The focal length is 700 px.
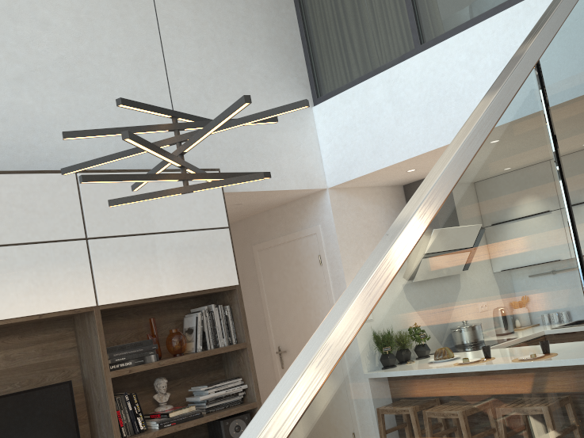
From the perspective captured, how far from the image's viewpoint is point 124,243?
13.7 feet

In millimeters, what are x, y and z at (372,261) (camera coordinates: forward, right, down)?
(692, 80, 42)

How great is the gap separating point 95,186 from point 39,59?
0.98 m

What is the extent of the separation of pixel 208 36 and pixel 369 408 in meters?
5.05

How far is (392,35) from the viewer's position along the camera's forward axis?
17.4ft

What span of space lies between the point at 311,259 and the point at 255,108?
1.40m

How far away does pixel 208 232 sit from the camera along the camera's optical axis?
4588mm

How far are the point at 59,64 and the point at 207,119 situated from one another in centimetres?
207

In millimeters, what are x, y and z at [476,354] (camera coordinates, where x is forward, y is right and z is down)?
(759, 202, 148)

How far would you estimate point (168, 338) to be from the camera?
4397mm

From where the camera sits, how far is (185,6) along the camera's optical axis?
5.31m

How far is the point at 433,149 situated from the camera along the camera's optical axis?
501 centimetres

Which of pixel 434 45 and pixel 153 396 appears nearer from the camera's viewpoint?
pixel 153 396

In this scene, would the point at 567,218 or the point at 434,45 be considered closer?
the point at 567,218

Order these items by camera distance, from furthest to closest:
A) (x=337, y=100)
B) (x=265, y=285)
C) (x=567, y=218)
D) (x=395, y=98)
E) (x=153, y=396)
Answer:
1. (x=265, y=285)
2. (x=337, y=100)
3. (x=395, y=98)
4. (x=153, y=396)
5. (x=567, y=218)

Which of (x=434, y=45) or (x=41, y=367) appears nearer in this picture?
(x=41, y=367)

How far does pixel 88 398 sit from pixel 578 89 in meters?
3.71

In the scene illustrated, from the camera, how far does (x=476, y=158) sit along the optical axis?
0.84 m

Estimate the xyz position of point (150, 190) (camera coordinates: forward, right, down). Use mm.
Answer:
(4384, -872, -175)

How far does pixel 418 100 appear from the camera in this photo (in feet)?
16.7

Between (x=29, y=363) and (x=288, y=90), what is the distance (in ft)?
9.78

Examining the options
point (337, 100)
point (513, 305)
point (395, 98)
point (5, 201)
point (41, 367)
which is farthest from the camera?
point (337, 100)

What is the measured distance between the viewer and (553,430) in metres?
0.82
